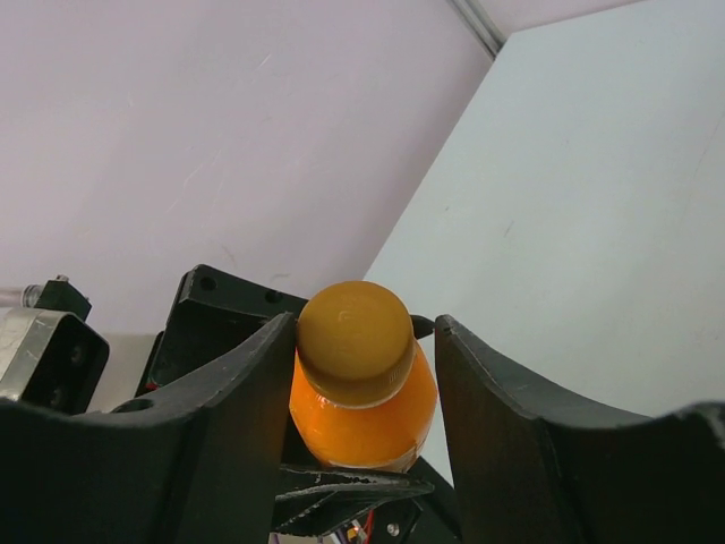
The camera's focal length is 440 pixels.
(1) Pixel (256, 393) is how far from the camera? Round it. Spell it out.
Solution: ten centimetres
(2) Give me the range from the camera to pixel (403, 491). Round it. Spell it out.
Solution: nineteen centimetres
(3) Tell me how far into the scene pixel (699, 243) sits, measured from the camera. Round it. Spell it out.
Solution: forty-three centimetres
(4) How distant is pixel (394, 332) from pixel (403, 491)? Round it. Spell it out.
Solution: eight centimetres
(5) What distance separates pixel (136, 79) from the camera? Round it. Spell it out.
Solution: sixty-one centimetres
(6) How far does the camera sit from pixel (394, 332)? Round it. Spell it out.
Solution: fourteen centimetres
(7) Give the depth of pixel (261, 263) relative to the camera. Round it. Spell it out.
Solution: seventy-seven centimetres
